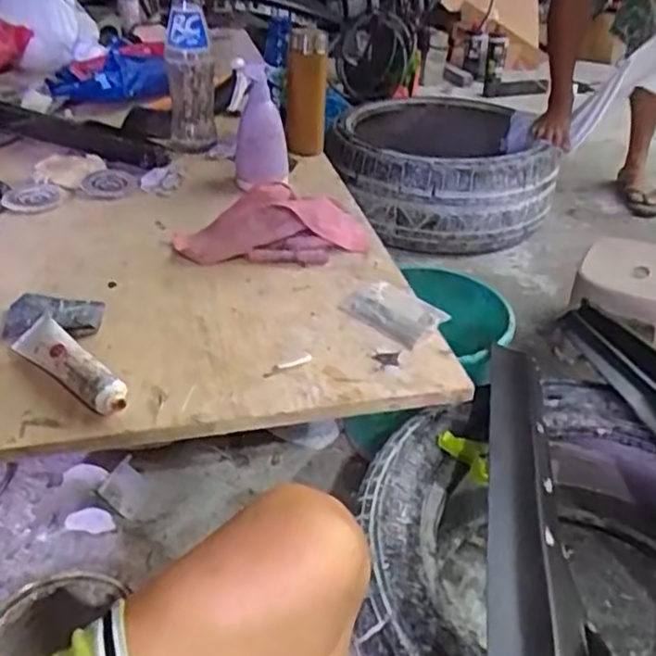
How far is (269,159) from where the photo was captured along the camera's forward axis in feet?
3.466

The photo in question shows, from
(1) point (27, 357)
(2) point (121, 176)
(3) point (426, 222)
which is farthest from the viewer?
(3) point (426, 222)

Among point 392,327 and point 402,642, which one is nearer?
point 402,642

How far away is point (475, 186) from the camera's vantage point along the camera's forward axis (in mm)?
1648

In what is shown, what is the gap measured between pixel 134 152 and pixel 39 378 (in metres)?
0.563

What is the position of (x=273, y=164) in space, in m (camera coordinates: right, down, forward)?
(-0.083, -0.252, 1.046)

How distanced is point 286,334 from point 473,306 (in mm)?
445

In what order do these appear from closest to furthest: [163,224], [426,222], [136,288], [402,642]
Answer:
1. [402,642]
2. [136,288]
3. [163,224]
4. [426,222]

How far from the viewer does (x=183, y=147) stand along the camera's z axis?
1.227 m

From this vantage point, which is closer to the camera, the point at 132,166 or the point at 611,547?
the point at 611,547

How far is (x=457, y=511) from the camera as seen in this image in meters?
1.028

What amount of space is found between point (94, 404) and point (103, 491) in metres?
0.453

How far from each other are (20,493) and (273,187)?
636mm

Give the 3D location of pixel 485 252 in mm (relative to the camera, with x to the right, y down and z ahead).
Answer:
(400, -191, 1723)

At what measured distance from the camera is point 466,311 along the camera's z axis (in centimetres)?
112.6

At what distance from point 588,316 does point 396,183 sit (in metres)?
0.779

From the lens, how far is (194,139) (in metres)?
1.222

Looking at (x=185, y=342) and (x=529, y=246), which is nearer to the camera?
(x=185, y=342)

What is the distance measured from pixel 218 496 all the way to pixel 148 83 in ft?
2.812

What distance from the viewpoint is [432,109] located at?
2.129 metres

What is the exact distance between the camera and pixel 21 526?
1.020 meters

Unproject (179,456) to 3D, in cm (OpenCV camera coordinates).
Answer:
(-24.9, 21.5, 114.0)

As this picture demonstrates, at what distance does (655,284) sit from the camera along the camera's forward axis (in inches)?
51.41
